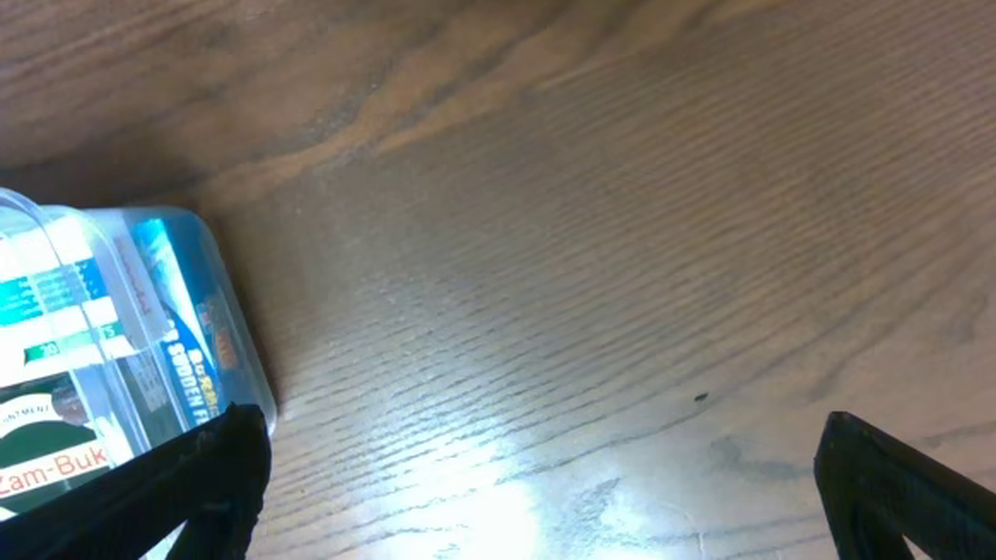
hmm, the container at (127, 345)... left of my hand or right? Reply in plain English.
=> The side of the gripper that the container is on is the left.
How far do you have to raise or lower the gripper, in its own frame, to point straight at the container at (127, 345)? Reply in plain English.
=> The TCP, moving up or down in gripper coordinates to center on the container at (127, 345), needs to go 4.0 centimeters down.
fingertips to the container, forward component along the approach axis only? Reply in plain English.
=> The approach-axis offset between the TCP and the container is 8.9 centimeters.
